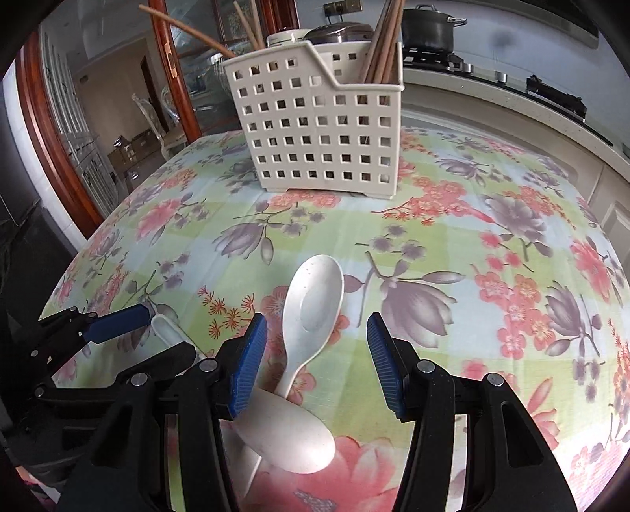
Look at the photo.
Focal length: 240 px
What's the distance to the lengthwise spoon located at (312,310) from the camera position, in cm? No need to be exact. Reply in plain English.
Depth: 14 cm.
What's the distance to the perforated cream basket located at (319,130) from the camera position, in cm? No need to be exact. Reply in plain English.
Depth: 18 cm.
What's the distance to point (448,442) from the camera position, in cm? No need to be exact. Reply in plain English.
Depth: 4 cm.
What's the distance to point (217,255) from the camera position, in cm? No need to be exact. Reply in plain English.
Depth: 20 cm.
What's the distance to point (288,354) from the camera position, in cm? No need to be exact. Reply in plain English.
Depth: 13 cm.
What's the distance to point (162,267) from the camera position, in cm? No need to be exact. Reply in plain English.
Depth: 20 cm.
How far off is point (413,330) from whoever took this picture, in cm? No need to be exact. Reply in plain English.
Roughly 13 cm from the viewpoint.
